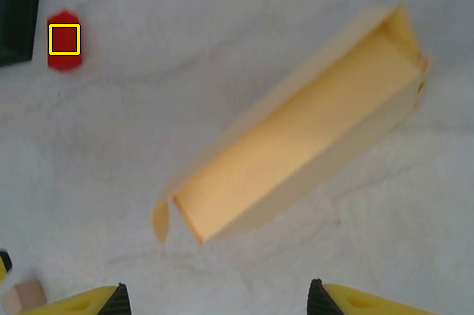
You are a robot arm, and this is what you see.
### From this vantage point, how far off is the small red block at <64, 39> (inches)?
16.2 in

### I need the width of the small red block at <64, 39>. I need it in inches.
1.5 in

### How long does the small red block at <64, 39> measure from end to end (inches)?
2.7 in

